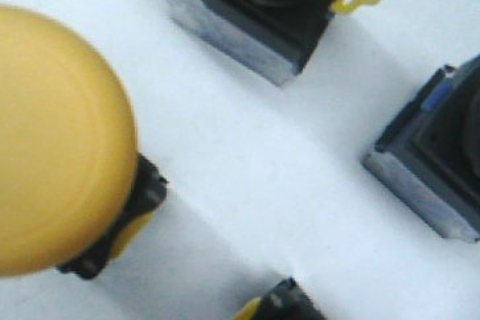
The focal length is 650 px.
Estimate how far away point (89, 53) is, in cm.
9.2
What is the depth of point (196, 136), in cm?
16.8
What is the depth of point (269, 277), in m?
0.172
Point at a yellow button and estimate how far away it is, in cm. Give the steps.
Pixel: (11, 130)
Edge pixels: (9, 7), (9, 274)
Size in the image = 274 − 7 = 267 px
Actual size ≈ 3.7 cm
Depth = focal length × actual size / size in the image = 650 × 3.7 / 267 = 9.0 cm
